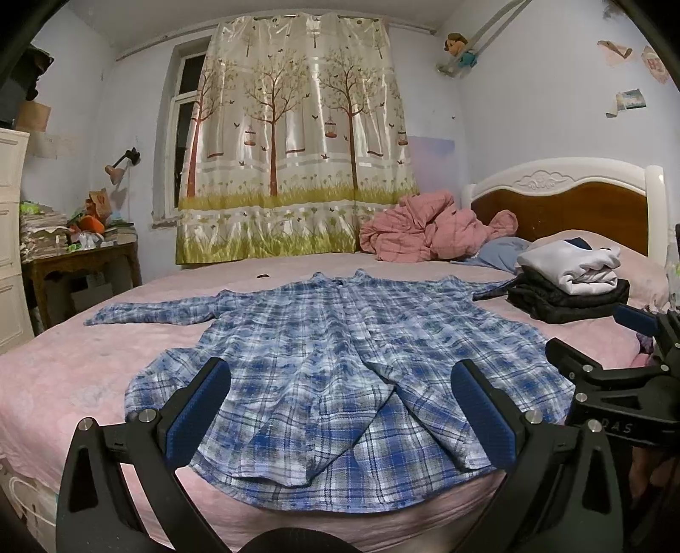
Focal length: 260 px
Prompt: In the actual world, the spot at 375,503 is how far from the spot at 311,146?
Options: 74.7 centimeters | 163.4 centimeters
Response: 163.4 centimeters

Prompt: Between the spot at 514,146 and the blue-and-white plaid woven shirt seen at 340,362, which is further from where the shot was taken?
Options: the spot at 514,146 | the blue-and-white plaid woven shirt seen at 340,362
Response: the spot at 514,146

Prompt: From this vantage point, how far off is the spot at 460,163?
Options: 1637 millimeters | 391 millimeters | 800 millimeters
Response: 1637 millimeters

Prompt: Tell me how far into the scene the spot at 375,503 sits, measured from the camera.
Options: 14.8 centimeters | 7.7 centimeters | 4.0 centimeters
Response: 14.8 centimeters

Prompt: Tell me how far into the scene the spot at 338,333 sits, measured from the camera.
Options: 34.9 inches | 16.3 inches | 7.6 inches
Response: 16.3 inches

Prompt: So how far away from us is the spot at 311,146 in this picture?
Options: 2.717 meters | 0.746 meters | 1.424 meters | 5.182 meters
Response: 1.424 meters

